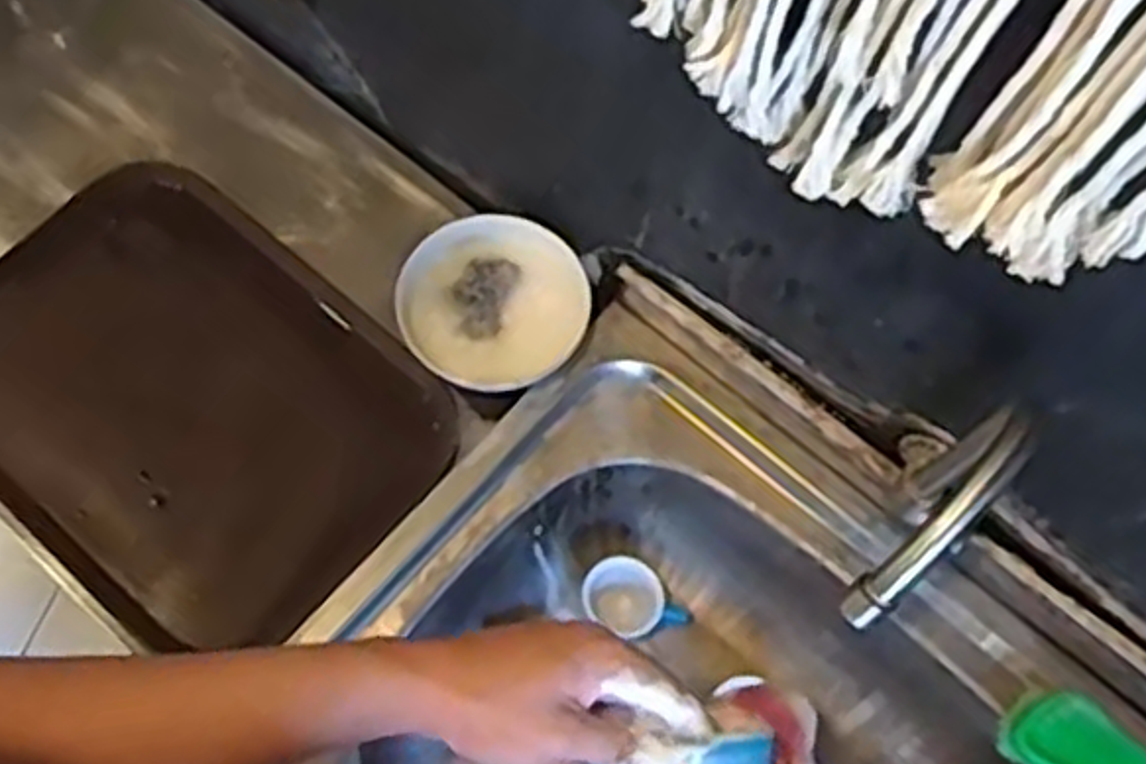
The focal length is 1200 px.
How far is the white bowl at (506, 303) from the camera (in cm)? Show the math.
Endpoints: (393, 303), (592, 303)
Physical span ~ 15.8 cm
Span in pixels = 592 - 393 = 199 px
Depth = focal length * physical span / span in pixels = 1200 * 15.8 / 199 = 95.3 cm
